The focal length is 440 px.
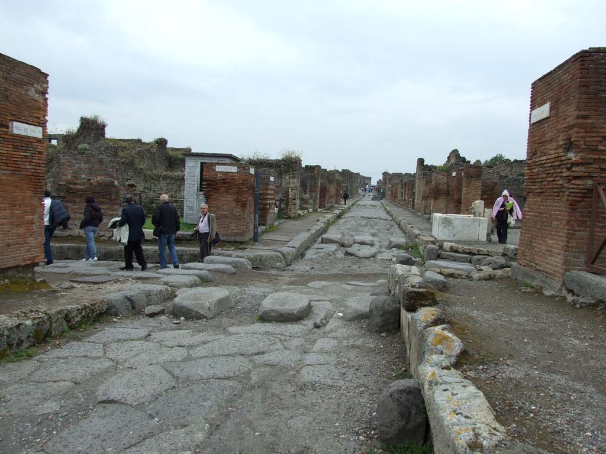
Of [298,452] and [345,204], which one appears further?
[345,204]

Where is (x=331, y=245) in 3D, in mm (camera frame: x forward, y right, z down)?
(13781, 893, 562)

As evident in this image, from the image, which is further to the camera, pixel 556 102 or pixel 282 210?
pixel 282 210

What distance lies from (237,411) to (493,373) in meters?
1.71

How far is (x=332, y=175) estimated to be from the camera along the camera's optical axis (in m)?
33.8

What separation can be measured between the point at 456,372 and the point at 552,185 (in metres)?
4.04

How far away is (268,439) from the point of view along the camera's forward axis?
104 inches

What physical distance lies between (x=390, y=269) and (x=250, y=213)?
6.02 meters

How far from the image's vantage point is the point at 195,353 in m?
4.12

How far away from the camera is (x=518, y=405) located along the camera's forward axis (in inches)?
94.7

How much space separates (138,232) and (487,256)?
707 centimetres

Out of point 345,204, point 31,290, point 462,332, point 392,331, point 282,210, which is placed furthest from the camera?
point 345,204

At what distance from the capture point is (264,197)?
14.6 meters

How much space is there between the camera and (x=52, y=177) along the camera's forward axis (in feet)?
51.6

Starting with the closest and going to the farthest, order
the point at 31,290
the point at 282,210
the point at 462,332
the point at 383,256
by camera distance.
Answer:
the point at 462,332 < the point at 31,290 < the point at 383,256 < the point at 282,210

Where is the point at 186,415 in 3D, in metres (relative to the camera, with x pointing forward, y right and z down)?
(2.91, -0.76, 1.24)

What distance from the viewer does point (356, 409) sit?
9.91 feet

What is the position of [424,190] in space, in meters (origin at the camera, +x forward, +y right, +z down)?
(23.84, 6.55, -1.99)

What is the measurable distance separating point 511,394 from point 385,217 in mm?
23329

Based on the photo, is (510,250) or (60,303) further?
(510,250)

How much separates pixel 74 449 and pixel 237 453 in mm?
920

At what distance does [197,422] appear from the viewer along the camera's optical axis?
281 cm

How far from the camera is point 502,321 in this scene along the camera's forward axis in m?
4.19
